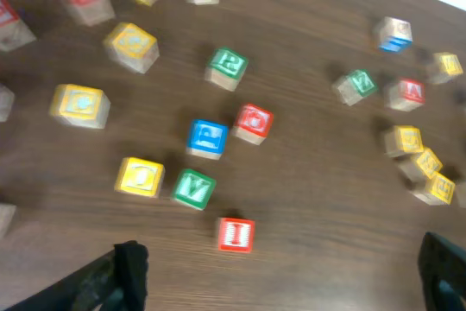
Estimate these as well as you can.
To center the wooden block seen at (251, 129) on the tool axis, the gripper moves 2.3cm to the left and 3.3cm down.
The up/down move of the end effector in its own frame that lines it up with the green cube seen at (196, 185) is 7.0cm down.
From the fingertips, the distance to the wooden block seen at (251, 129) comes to 21.1cm.
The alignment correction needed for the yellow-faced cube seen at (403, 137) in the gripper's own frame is 16.2cm to the right and 6.1cm down.
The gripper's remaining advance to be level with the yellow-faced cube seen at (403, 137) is 25.4cm.
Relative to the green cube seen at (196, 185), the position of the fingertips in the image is lower.
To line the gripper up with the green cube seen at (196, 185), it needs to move 7.3cm to the left.
